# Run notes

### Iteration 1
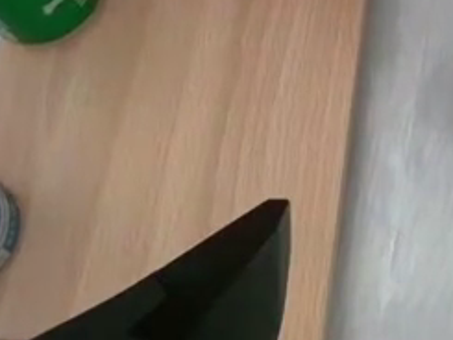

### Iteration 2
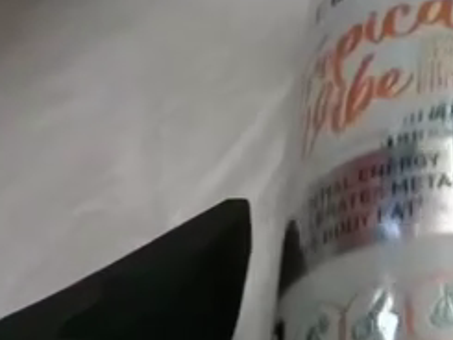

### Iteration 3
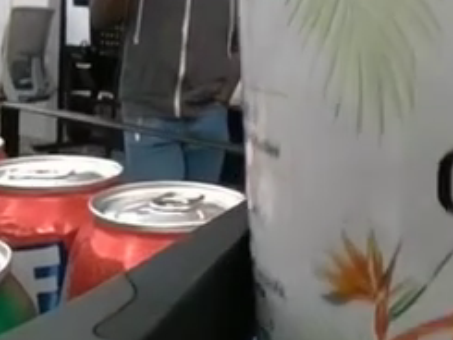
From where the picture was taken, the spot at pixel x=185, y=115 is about 185.4 centimeters away.
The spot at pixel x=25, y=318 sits 16.7 centimeters from the camera.
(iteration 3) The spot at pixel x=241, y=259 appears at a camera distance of 9.1 centimeters.
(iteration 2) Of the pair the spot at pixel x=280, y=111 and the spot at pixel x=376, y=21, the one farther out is the spot at pixel x=280, y=111.
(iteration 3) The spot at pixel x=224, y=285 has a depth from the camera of 8.6 centimeters.
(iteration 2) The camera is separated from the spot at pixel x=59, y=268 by 13.6 centimeters.
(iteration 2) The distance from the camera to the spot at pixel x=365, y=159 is 8.5 centimeters.
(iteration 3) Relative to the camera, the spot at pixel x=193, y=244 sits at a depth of 9.0 centimeters.
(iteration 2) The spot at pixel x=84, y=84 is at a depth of 17.2 centimeters.
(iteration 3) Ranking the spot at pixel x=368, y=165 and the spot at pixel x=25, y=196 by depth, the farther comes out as the spot at pixel x=25, y=196.
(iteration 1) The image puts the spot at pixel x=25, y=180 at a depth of 32.1 centimeters.
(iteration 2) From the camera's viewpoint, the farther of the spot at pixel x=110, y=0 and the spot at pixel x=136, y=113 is the spot at pixel x=110, y=0.
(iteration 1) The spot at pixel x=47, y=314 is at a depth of 29.9 centimeters.
